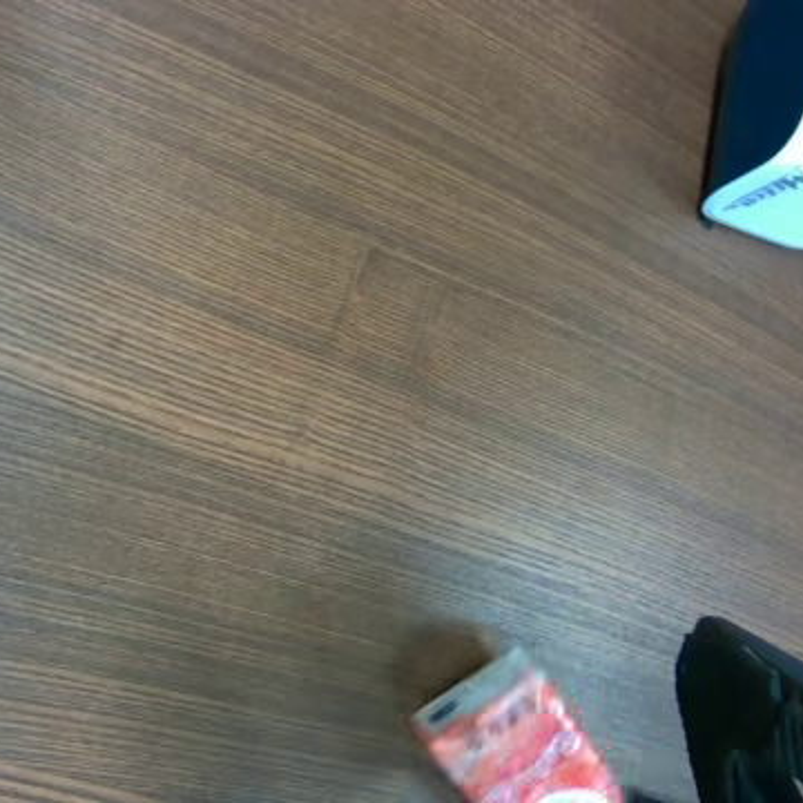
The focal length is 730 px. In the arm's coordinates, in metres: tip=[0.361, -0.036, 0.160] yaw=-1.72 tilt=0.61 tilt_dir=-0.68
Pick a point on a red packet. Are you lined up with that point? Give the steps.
Red packet: pixel (502, 734)
Spot straight below the gripper: (156, 523)
Gap right in the picture ≈ 0.125 m
Gap up in the picture ≈ -0.079 m
Picture right, in the arm's axes = (cos(yaw), sin(yaw)) = (cos(-1.72), sin(-1.72)) = (-0.149, -0.989)
Picture up, in the arm's axes = (-sin(yaw), cos(yaw)) = (0.989, -0.149)
Move = gap right * picture right + gap up * picture up = 0.125 * (-0.149, -0.989) + (-0.079) * (0.989, -0.149) = (-0.097, -0.112) m
Target = tip + move = (0.361, -0.036) + (-0.097, -0.112) = (0.264, -0.148) m
Distance to move = sqrt((-0.097)^2 + (-0.112)^2) = 0.148 m
Lined up (within 0.02 m)? 0.148 >= 0.02, so no
